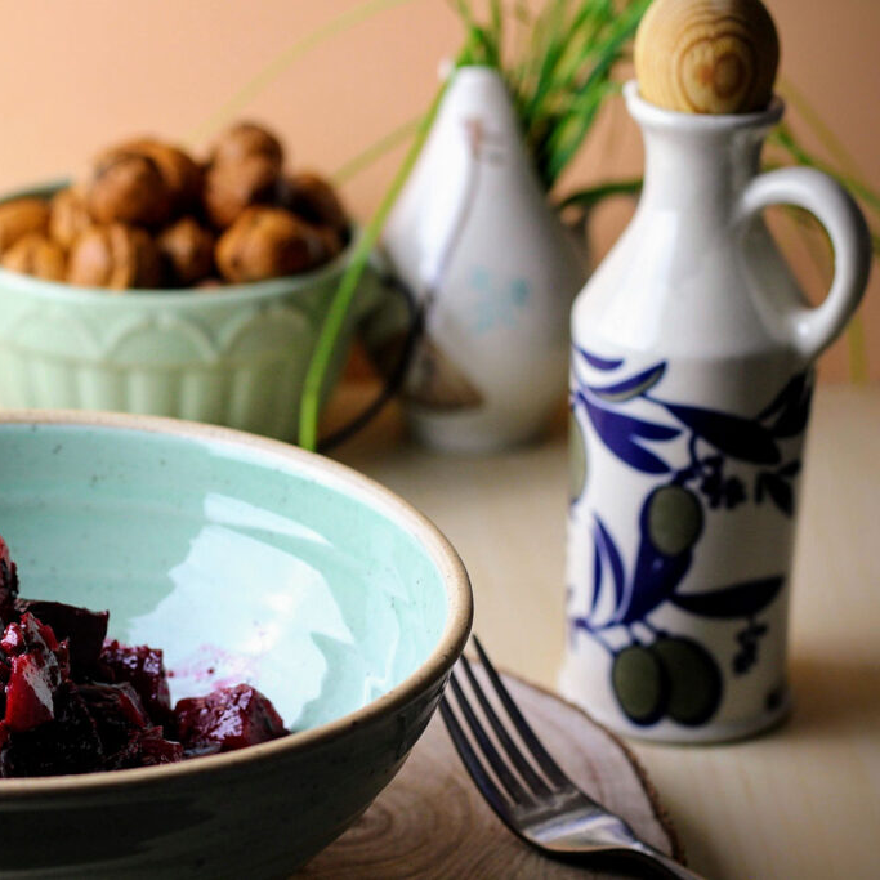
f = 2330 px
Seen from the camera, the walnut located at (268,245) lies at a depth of 754 mm.
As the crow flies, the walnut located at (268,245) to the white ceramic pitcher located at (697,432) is 198 mm.
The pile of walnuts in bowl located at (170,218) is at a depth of 780 mm.
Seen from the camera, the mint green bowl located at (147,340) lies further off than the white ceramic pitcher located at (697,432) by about 149 mm.
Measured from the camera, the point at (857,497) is 777 mm away.
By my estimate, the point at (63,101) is 900 mm from the camera.
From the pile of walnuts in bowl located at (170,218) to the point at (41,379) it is 70 mm.
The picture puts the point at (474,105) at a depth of 772 mm.
